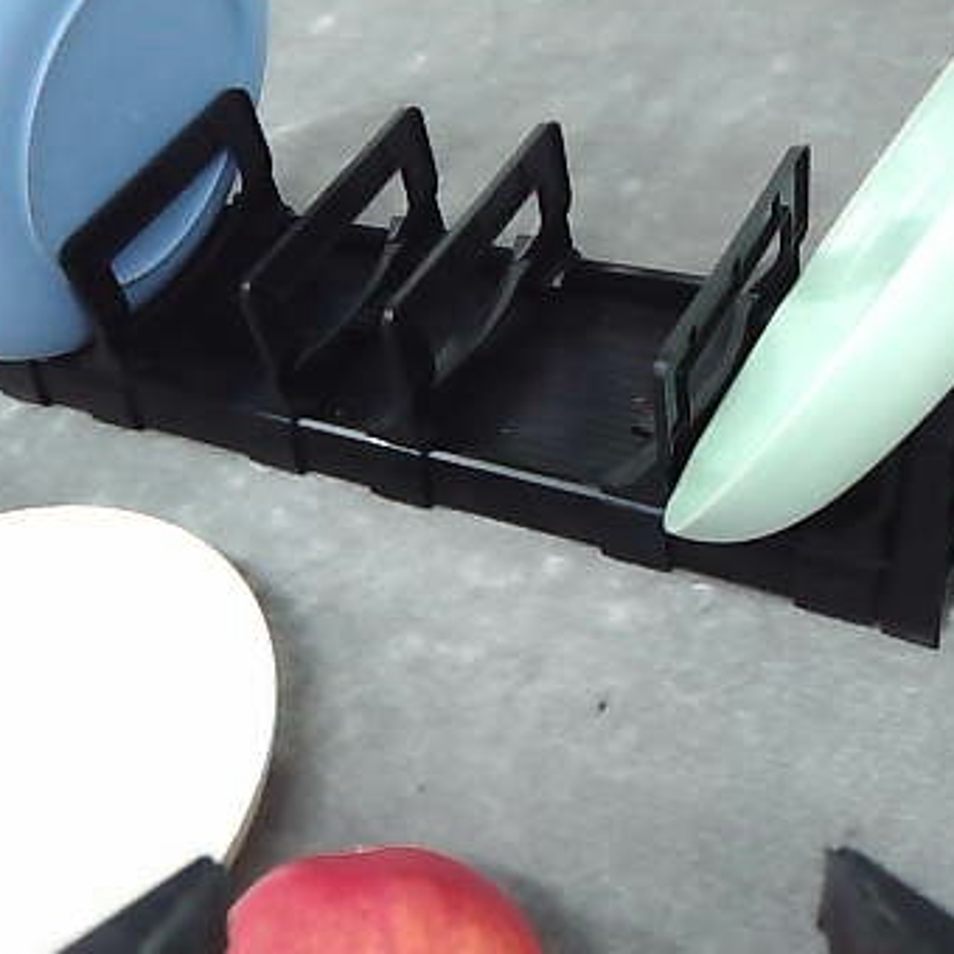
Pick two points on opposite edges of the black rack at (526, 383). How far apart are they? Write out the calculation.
True size ≈ 12.8 cm
Opposite edges: (455, 505), (557, 126)
Size in pixels = √((557 − 455)² + (505 − 126)²) = 392 px
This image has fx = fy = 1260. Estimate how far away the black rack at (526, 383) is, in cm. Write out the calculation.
Depth = focal length × true size ÷ size in pixels = 1260 × 12.8 ÷ 392 = 41.1 cm
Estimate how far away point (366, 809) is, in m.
0.353
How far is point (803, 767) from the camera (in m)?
0.332
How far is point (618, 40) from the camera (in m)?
0.587
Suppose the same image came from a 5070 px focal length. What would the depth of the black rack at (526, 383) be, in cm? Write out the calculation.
Depth = focal length × true size ÷ size in pixels = 5070 × 12.8 ÷ 392 = 165.6 cm
